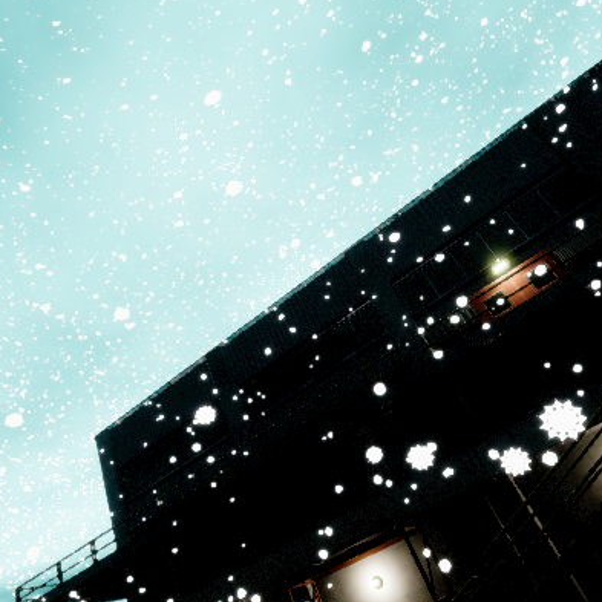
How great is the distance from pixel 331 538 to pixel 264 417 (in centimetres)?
606

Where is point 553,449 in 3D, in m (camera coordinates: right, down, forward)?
(7.36, 4.46, 14.24)

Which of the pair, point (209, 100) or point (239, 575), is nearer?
point (209, 100)

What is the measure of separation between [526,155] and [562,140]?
3.87 ft

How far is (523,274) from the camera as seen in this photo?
673 inches

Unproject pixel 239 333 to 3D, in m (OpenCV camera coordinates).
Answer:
(-2.89, 1.64, 22.36)

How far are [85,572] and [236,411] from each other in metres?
8.72

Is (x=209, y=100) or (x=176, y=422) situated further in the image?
(x=176, y=422)

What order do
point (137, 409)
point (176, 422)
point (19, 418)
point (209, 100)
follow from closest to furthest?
point (19, 418), point (209, 100), point (176, 422), point (137, 409)

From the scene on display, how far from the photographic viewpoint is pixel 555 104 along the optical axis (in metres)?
18.6

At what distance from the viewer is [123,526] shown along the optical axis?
21.6 meters

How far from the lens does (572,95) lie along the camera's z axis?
18.7m

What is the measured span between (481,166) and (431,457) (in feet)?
62.0

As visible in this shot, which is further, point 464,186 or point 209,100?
point 464,186

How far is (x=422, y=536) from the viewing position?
1554 cm

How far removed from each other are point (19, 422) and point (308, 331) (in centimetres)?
1695

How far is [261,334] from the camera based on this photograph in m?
21.8

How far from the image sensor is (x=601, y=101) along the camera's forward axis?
18.1 meters

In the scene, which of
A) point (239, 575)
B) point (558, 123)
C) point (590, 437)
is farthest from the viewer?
point (558, 123)

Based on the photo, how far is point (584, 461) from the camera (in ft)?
46.7

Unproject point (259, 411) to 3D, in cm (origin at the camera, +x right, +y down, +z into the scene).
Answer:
(-184, 487, 2057)

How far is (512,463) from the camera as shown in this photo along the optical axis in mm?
2988

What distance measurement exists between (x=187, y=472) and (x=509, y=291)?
15.1 m
